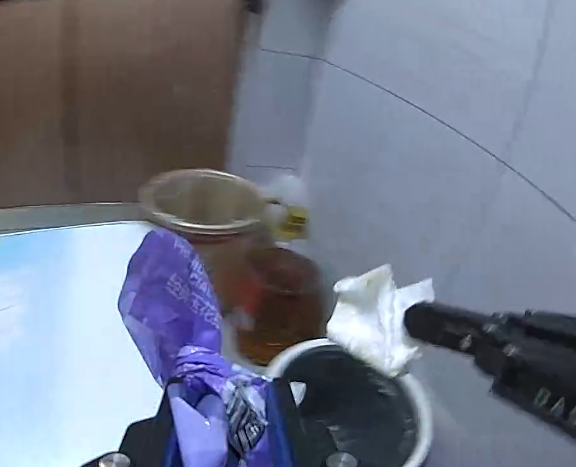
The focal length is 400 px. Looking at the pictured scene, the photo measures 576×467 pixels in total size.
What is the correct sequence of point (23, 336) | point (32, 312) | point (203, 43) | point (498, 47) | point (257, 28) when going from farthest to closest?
point (203, 43) → point (257, 28) → point (498, 47) → point (32, 312) → point (23, 336)

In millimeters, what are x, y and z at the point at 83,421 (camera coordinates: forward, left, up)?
(200, 125, -115)

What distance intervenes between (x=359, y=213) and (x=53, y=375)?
599mm

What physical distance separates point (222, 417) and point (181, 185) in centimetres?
85.3

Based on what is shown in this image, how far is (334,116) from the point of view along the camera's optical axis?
2.662 ft

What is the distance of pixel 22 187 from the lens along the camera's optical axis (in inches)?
37.70

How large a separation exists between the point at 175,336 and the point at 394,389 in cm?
52.1

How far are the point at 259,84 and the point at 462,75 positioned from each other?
0.51 m

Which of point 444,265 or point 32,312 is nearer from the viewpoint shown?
point 32,312

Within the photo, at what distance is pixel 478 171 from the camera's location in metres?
0.45

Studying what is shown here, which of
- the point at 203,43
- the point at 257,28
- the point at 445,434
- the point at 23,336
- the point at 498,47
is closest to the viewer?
the point at 23,336

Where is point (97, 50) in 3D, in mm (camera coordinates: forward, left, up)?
(838, 458, 485)

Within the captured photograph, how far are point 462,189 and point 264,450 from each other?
1.506 feet

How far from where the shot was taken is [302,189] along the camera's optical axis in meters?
0.97

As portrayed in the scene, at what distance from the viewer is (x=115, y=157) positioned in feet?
3.33

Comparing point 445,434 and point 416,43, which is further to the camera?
point 416,43

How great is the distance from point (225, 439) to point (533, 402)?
0.09 metres

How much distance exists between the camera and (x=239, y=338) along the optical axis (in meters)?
0.82

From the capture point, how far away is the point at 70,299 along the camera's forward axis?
28.2cm

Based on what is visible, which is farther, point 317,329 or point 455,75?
point 317,329

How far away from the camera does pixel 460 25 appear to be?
17.57 inches

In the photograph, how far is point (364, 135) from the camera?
27.71 inches

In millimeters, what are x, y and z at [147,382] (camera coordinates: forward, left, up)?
(237, 92, -99)
